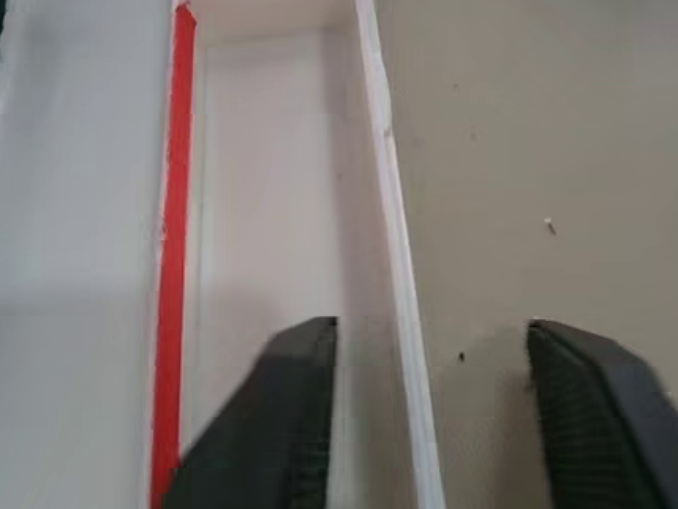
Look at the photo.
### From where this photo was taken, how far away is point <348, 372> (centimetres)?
11.0 cm

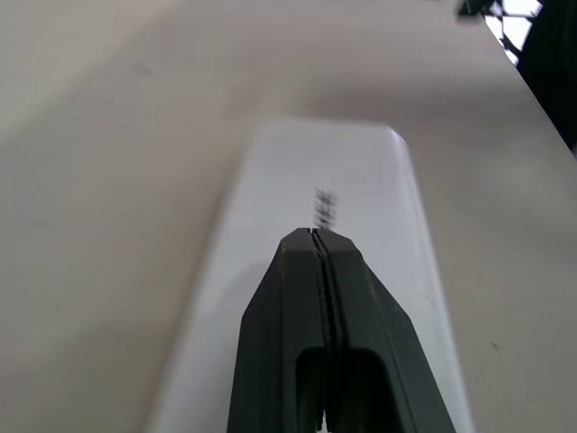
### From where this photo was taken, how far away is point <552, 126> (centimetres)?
27.2 cm

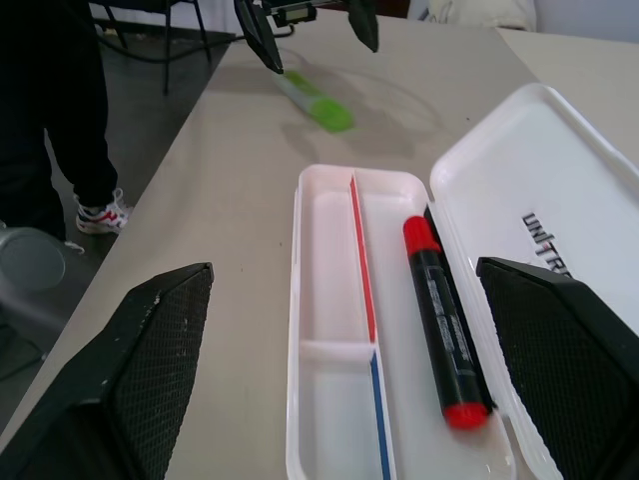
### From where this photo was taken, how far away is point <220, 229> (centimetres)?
25.2 cm

